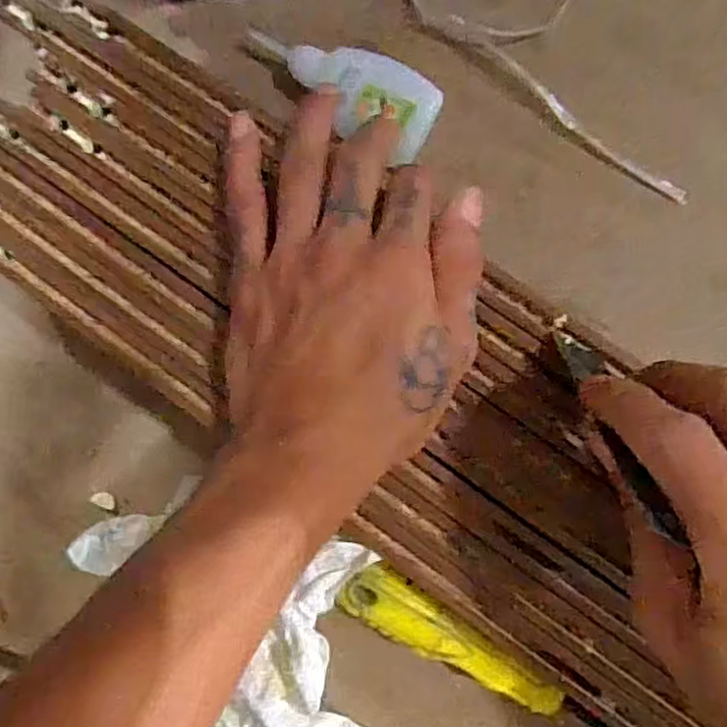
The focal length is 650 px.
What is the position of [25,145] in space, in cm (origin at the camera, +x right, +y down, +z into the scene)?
(-15.3, -9.8, 29.5)

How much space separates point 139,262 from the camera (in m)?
0.290

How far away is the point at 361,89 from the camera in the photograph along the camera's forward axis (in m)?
0.301

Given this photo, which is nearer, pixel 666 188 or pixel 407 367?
pixel 407 367

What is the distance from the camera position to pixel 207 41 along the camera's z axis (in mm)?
321

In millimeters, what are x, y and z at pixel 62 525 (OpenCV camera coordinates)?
(-161, 86, 349)

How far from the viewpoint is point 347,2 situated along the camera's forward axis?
31.7 cm

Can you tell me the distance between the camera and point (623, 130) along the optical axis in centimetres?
30.5

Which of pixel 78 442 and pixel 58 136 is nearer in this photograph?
pixel 58 136

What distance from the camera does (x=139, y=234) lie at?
288mm

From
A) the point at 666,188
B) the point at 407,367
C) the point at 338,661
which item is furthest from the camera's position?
the point at 338,661

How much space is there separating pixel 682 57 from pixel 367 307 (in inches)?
7.93

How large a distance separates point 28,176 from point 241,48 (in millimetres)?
116

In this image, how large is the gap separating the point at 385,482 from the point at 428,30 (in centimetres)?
21.3

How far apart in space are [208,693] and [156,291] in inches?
6.62

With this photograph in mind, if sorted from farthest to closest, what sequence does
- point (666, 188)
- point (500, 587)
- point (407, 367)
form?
point (666, 188) → point (500, 587) → point (407, 367)

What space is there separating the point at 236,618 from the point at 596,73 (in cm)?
28.0

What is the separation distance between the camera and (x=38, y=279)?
0.969ft

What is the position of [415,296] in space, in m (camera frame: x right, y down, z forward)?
(0.018, -0.024, 0.233)

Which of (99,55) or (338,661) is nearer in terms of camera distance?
(99,55)

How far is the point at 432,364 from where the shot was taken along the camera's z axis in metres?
0.233

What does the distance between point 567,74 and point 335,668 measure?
0.310 metres

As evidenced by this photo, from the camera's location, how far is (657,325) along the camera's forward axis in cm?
30.1
